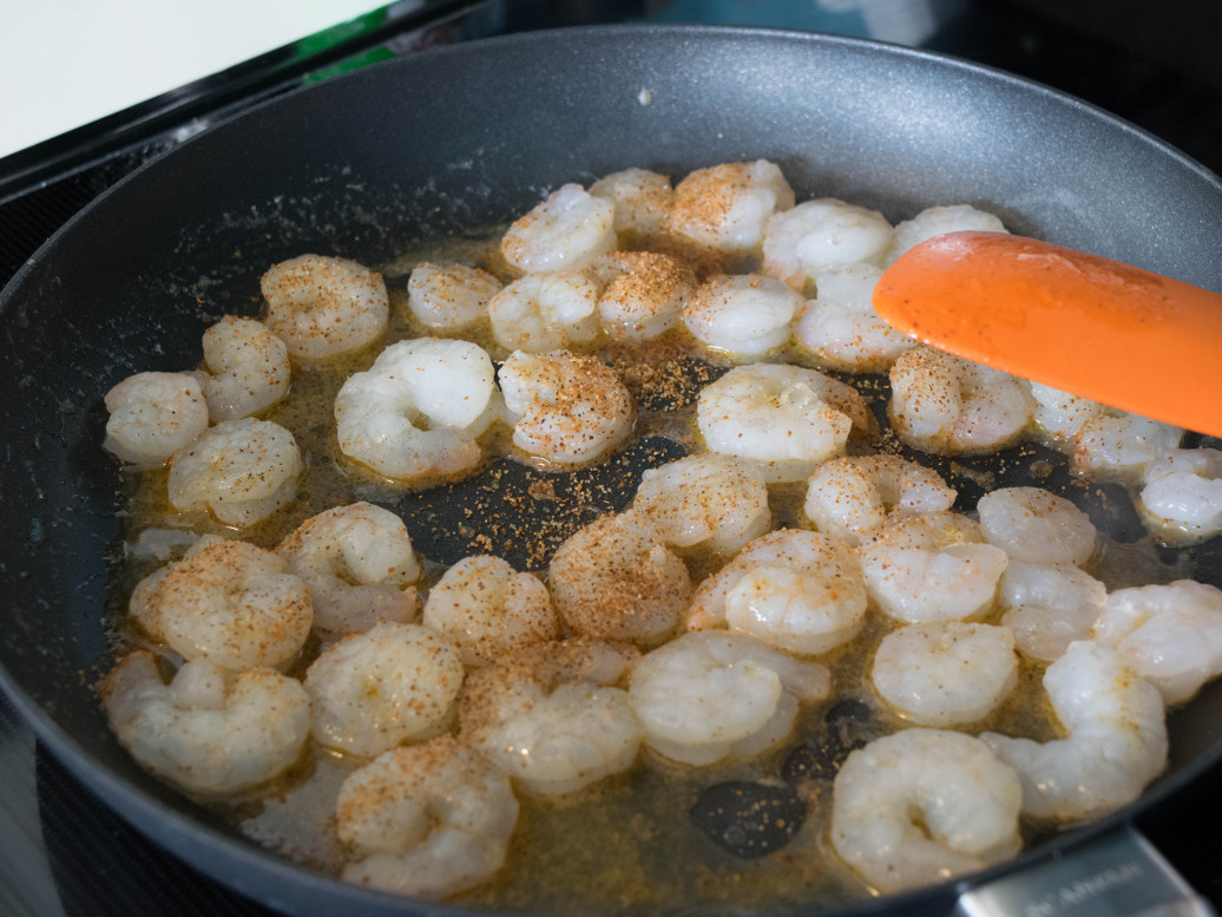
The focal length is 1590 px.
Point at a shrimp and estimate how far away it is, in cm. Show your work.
Location: (207, 722)
Endpoints: (104, 705), (306, 739)
Size in pixels = sqrt((306 - 104)**2 + (739 - 705)**2) = 205 px
Actual size ~ 4.3 cm
Depth = focal length * actual size / size in pixels = 1590 * 4.3 / 205 = 33.4 cm
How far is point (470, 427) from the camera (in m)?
0.421
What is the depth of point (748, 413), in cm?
40.6
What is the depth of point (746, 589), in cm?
36.2
